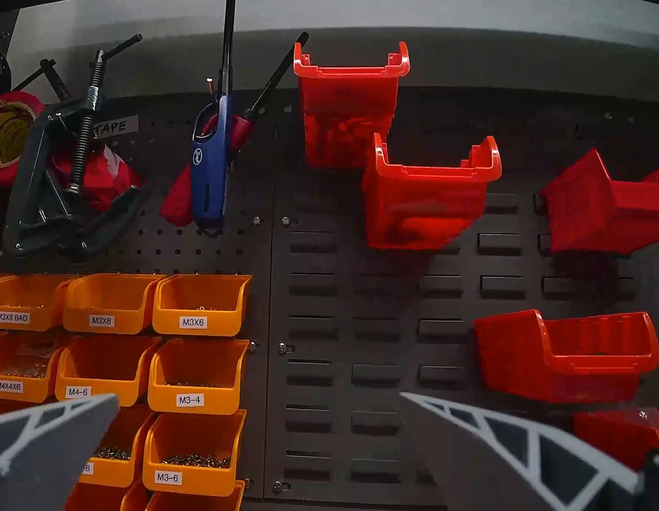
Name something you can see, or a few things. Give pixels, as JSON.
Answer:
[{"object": "orange bins", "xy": [201, 376]}]

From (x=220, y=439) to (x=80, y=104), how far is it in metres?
0.381

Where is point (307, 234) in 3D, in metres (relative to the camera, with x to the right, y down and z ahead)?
(-0.022, -0.026, 0.522)

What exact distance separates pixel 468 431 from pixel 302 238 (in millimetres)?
441

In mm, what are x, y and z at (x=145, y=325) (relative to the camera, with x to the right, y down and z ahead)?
(-183, 70, 414)

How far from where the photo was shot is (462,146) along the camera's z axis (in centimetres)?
55.9

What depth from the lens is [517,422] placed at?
86mm

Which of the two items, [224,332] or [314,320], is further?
[314,320]

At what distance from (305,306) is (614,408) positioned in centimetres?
37.1

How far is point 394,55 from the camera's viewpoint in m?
0.419

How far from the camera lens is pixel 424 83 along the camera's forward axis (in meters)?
0.710

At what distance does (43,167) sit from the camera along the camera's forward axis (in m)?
0.399

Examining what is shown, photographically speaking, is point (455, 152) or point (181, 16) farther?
point (181, 16)

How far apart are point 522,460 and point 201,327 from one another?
0.368 metres

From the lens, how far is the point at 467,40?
0.734 m

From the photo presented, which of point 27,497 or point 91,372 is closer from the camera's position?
point 27,497

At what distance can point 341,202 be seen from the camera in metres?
0.534

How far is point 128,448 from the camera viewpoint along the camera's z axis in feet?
1.380
